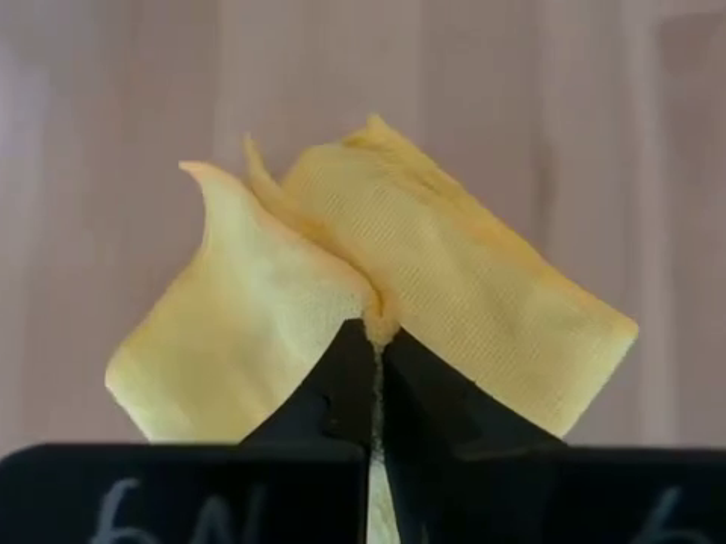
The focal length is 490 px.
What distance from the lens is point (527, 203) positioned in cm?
20.6

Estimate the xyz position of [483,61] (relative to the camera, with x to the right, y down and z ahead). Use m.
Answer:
(0.051, -0.090, 0.216)

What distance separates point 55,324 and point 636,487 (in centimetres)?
25.0

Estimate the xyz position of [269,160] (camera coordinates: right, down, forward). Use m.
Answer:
(-0.042, -0.050, 0.222)

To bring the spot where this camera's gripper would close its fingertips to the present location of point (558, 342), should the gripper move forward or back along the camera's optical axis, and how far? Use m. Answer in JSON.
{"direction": "forward", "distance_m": 0.051}

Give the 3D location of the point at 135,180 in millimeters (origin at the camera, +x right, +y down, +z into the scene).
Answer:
(-109, -44, 229)

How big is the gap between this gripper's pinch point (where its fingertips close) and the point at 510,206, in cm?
12.2

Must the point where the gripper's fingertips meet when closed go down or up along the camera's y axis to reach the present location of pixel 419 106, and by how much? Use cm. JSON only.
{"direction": "up", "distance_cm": 9.0}

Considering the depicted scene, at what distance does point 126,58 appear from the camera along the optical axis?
9.35 inches

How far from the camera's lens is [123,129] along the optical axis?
0.233 m

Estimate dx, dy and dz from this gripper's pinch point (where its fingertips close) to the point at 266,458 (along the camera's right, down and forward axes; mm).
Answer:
(-9, -5, -73)

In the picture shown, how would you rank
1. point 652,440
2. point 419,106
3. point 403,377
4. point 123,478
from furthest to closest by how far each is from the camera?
point 419,106, point 652,440, point 403,377, point 123,478

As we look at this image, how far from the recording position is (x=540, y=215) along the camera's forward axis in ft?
0.673

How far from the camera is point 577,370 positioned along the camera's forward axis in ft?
0.524

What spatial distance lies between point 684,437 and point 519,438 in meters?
0.164

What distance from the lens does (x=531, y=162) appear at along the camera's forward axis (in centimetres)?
20.8

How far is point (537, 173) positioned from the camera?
207 millimetres

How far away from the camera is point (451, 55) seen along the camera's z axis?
218mm

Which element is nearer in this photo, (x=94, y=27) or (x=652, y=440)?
(x=652, y=440)

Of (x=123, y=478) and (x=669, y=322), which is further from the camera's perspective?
(x=669, y=322)

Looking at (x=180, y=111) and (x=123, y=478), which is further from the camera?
(x=180, y=111)

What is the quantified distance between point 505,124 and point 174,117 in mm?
151

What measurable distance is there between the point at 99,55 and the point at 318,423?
0.252 m

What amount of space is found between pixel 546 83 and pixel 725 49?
67mm

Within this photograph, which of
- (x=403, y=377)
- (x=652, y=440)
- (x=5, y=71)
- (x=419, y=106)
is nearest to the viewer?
(x=403, y=377)

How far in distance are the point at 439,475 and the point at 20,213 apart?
0.256m

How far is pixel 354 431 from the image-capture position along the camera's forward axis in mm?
65
